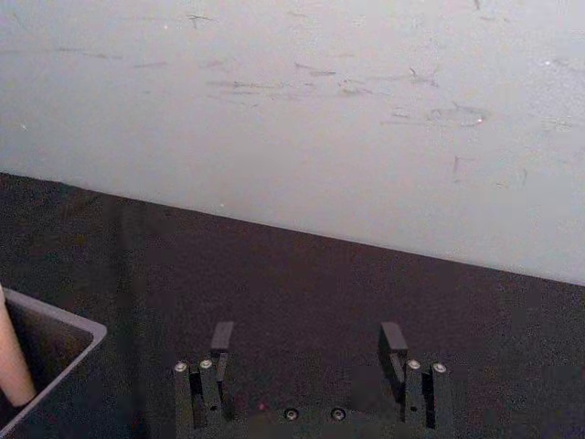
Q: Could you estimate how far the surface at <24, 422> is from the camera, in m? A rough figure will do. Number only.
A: 0.10
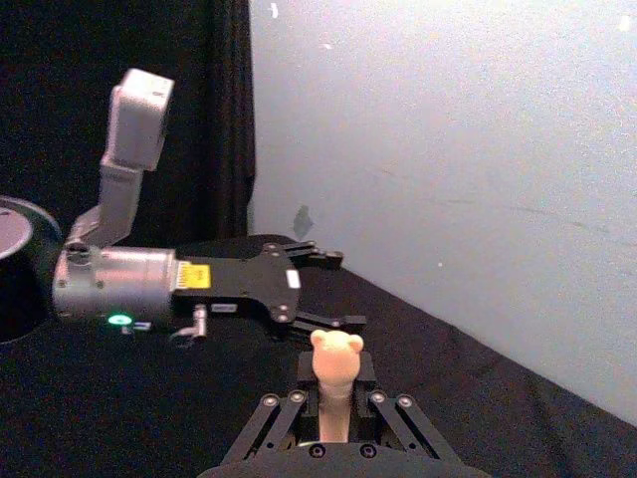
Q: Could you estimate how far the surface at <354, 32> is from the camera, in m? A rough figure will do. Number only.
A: 0.61
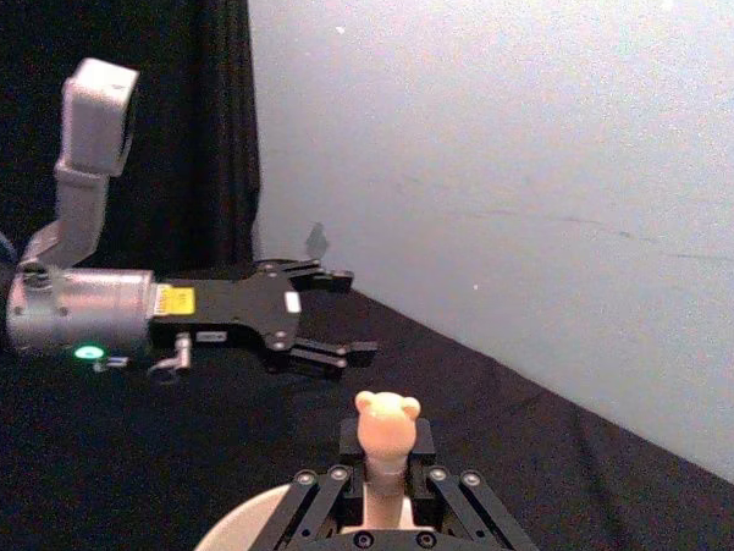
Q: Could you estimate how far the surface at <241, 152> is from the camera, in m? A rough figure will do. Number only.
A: 0.90
